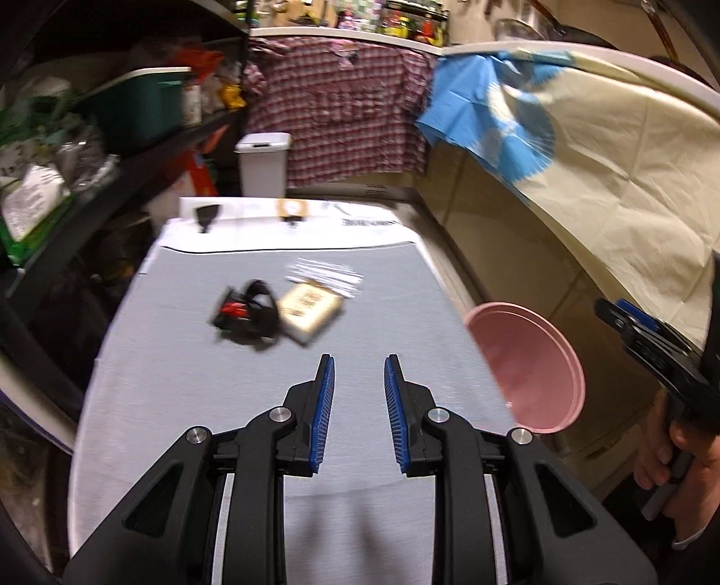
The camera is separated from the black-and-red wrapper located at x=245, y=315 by 28.5 cm.
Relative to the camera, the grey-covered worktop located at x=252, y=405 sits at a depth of 23.7 cm.
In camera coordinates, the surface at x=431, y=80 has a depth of 89.4 cm.
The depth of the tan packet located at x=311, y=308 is 30.6 cm.
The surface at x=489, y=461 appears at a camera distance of 6.3 cm.
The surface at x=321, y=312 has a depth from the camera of 30.5 cm.
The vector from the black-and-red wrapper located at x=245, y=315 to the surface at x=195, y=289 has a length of 11.3 cm.
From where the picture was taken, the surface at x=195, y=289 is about 33.1 cm away.
